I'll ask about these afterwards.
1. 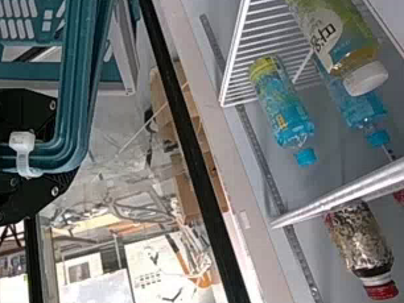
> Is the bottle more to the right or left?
Right.
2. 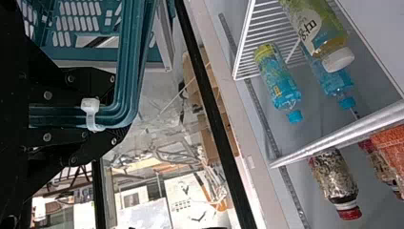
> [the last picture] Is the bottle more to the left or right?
Right.
